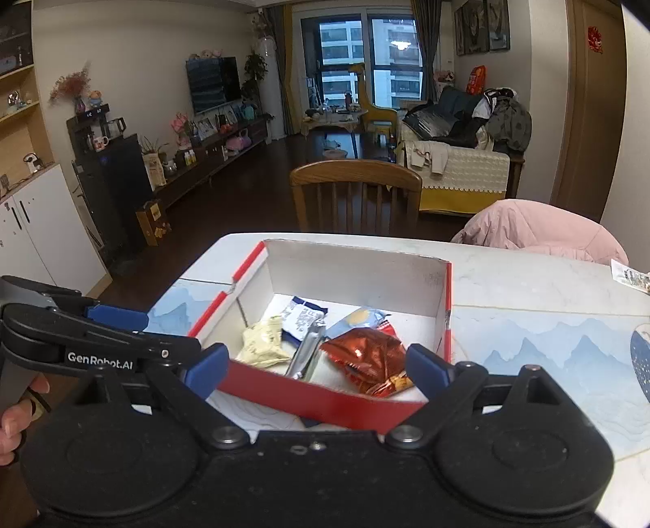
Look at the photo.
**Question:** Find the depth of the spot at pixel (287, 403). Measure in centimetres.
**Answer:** It's 31.9 centimetres away.

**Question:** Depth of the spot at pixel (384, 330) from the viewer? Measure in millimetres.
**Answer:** About 412 millimetres.

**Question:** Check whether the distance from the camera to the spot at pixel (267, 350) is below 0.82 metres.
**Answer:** Yes

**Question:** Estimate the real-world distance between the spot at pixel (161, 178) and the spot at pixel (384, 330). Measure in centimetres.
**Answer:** 258.4 centimetres

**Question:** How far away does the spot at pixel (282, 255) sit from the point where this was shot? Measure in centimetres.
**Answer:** 46.3 centimetres from the camera.

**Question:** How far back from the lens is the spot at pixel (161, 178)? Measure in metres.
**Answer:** Depth: 2.309 metres.

